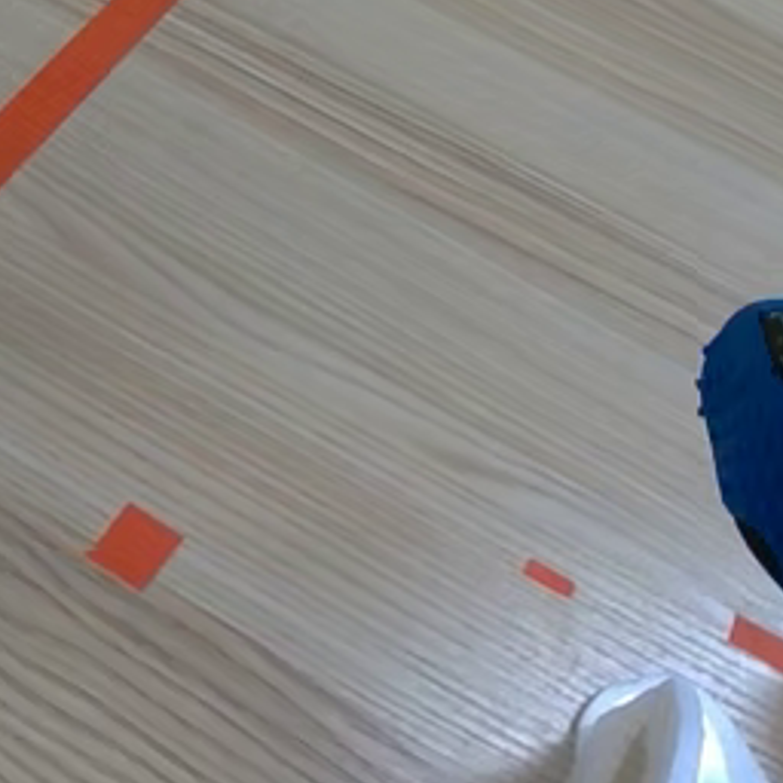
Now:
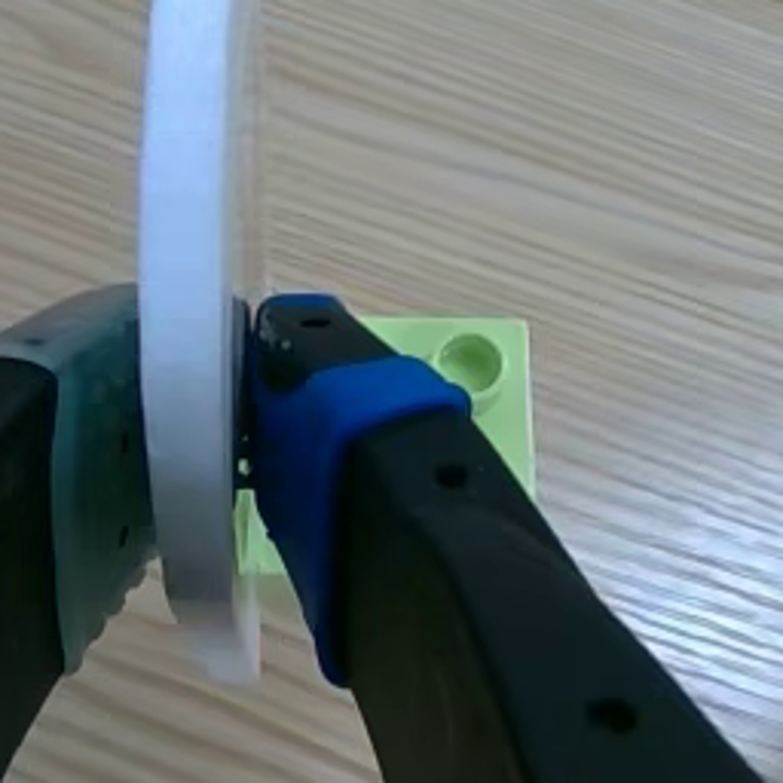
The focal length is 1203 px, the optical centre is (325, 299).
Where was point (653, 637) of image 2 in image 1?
[377, 704]
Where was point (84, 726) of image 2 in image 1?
[5, 699]
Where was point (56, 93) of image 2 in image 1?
[60, 272]
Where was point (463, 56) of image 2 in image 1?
[343, 288]
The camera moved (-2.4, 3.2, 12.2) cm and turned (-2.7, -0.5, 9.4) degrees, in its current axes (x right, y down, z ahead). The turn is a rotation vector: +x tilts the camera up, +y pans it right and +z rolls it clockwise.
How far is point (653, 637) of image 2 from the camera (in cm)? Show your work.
Same point in image 1: (377, 704)
Lens distortion: small
With the camera's turn undone = (377, 704) rotated by (2.7, 0.5, -9.4) degrees = (447, 628)
Parallax in x = 447 - 653 = -206 px
Pixels from centre = 447 - 325 = 122 px
Depth = (focal length * move right - pixels from centre * move ahead) / parallax = (1203 * (-2.4) - 122 * 12.2) / (-206) = (-2887.2 - 1488.4) / (-206) = -4375.6 / (-206) = 21.2 cm
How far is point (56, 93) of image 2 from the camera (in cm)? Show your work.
Same point in image 1: (60, 272)
Lens distortion: small
With the camera's turn undone = (60, 272) rotated by (2.7, 0.5, -9.4) degrees = (65, 258)
Parallax in y = 258 - 93 = 165 px
Pixels from centre = 258 - 299 = -41 px
Depth = (focal length * move down - pixels from centre * move ahead) / parallax = (1203 * 3.2 - (-41) * 12.2) / 165 = (3849.6 - (-500.2)) / 165 = 4349.8 / 165 = 26.4 cm
